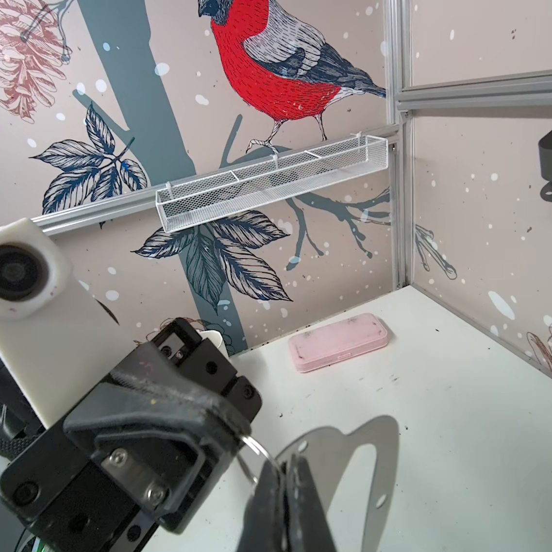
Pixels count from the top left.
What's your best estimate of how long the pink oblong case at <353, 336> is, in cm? Around 20.6 cm
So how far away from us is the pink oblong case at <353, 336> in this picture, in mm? Around 691 mm
